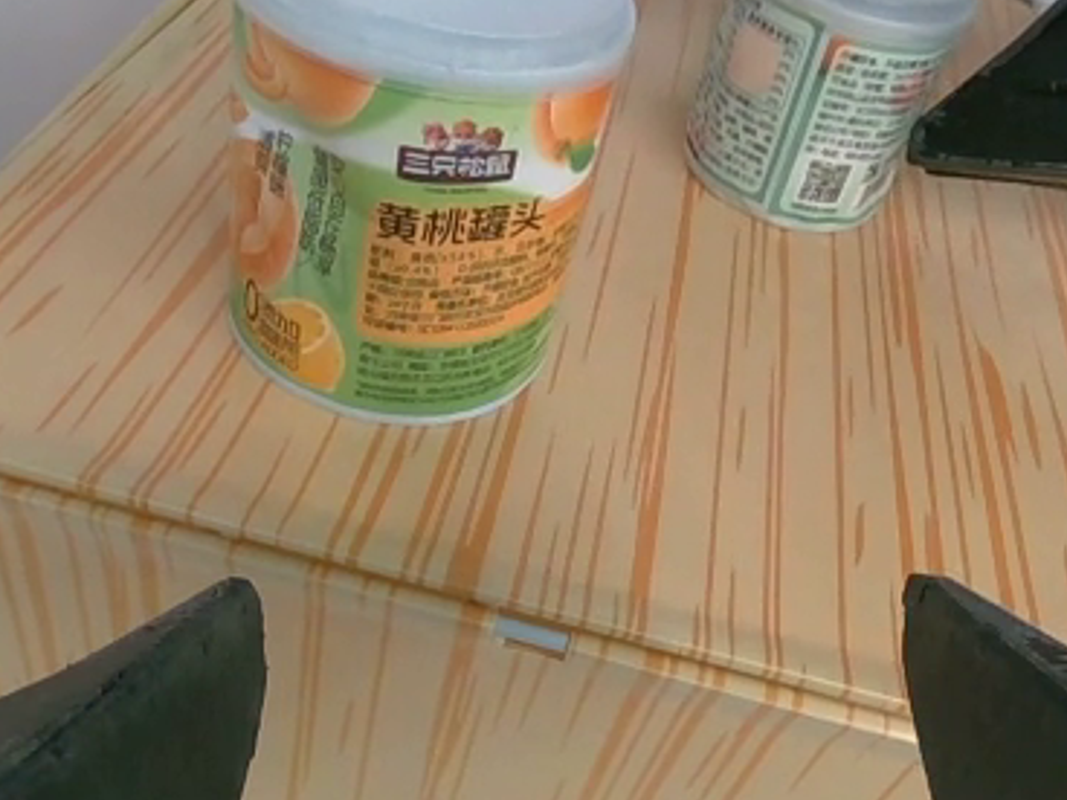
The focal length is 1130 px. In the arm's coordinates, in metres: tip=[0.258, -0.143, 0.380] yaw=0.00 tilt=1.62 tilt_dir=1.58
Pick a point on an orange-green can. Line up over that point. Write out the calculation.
Orange-green can: at (430, 30)
Where the gripper would land: (505, 790)
Offset right in the image ≈ -0.032 m
Offset up in the image ≈ 0.097 m
Image right, in the arm's axes = (cos(yaw), sin(yaw)) = (cos(0.00), sin(0.00)) = (1.000, 0.000)
Image up, in the arm's axes = (-sin(yaw), cos(yaw)) = (0.000, 1.000)
Move = offset right × image right + offset up × image up = -0.032 × (1.000, 0.000) + 0.097 × (0.000, 1.000) = (-0.032, 0.097) m
Goal = tip + move = (0.258, -0.143) + (-0.032, 0.097) = (0.226, -0.046) m
Distance to move = √((-0.032)² + 0.097²) = 0.102 m
Lined up already (within 0.02 m)? 0.102 ≥ 0.02, so no
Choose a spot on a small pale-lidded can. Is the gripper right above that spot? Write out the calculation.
Small pale-lidded can: at (842, 21)
Where the gripper would land: (505, 790)
Offset right in the image ≈ 0.068 m
Offset up in the image ≈ 0.191 m
Image right, in the arm's axes = (cos(yaw), sin(yaw)) = (cos(0.00), sin(0.00)) = (1.000, 0.000)
Image up, in the arm's axes = (-sin(yaw), cos(yaw)) = (0.000, 1.000)
Move = offset right × image right + offset up × image up = 0.068 × (1.000, 0.000) + 0.191 × (0.000, 1.000) = (0.068, 0.191) m
Goal = tip + move = (0.258, -0.143) + (0.068, 0.191) = (0.326, 0.048) m
Distance to move = √(0.068² + 0.191²) = 0.203 m
Lined up (within 0.02 m)? 0.203 ≥ 0.02, so no
